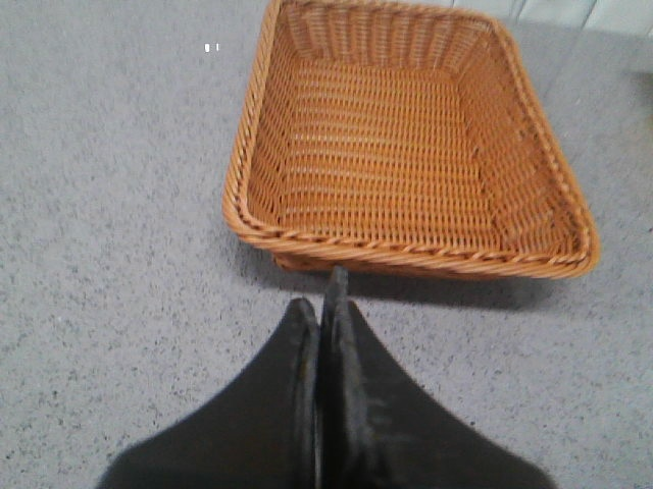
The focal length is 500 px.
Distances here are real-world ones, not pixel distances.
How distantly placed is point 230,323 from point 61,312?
0.348ft

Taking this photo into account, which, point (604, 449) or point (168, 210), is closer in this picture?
point (604, 449)

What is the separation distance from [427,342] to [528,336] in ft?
0.24

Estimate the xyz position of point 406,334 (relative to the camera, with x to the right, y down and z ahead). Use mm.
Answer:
(53, 76, 338)

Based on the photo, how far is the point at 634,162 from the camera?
1.627 feet

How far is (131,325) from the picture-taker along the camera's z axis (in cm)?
32.0

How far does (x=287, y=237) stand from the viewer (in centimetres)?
29.4

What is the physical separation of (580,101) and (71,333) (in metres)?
0.54

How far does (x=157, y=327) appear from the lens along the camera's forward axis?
1.056 feet

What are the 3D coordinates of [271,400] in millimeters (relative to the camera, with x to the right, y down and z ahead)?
(-8, 25, 71)

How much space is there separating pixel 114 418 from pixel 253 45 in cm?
42.4

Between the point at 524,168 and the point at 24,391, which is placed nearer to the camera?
the point at 24,391

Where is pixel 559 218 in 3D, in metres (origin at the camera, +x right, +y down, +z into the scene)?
(0.161, -0.002, 0.350)

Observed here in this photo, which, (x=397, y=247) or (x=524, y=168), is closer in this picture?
(x=397, y=247)

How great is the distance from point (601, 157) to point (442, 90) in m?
0.17

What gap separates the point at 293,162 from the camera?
422 millimetres

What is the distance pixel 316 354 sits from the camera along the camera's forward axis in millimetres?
100

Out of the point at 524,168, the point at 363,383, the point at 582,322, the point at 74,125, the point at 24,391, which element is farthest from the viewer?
the point at 74,125

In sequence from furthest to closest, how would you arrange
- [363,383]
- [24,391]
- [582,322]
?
1. [582,322]
2. [24,391]
3. [363,383]

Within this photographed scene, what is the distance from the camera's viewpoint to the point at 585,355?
0.34 m

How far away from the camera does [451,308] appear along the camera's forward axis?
0.36m

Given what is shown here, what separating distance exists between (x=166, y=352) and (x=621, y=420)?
0.938 feet

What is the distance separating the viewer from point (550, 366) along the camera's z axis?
33.4 centimetres
